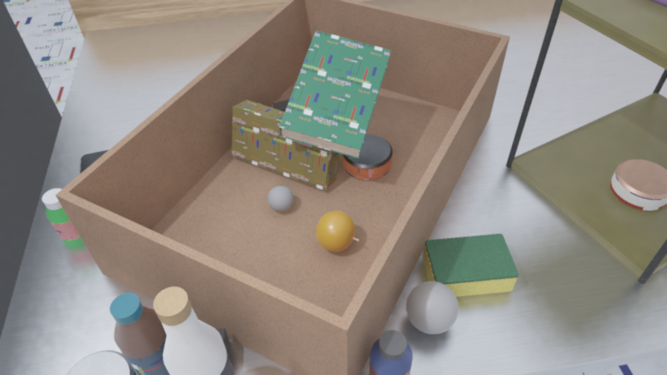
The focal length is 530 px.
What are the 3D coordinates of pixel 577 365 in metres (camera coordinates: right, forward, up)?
(0.305, 0.658, -0.223)

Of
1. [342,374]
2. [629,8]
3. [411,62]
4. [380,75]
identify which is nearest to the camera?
[342,374]

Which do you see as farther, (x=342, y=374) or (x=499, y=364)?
(x=499, y=364)

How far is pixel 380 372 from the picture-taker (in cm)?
58.8

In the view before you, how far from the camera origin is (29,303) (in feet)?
2.413

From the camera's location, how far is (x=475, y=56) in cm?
91.2

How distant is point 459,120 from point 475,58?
9.63 inches

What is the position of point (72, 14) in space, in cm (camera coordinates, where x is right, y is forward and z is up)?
(-127.5, 256.8, 84.6)

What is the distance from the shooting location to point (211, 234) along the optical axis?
810 millimetres

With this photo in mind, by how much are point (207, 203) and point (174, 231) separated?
0.071m

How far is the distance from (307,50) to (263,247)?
0.478m

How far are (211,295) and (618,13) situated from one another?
1.981 feet

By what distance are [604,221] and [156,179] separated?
676mm

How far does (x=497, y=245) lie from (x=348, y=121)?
0.277 metres

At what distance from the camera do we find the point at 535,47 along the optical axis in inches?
45.40

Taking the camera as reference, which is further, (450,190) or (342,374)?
(450,190)

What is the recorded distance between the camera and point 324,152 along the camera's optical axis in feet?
2.692

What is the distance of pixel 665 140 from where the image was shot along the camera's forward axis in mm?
914

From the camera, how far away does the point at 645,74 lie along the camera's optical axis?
107.7cm

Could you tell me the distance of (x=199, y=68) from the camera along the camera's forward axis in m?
1.128

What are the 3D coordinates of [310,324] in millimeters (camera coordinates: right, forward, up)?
(-24, 540, -140)

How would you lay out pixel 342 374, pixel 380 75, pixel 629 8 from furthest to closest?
pixel 380 75
pixel 629 8
pixel 342 374

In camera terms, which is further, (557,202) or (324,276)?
(557,202)
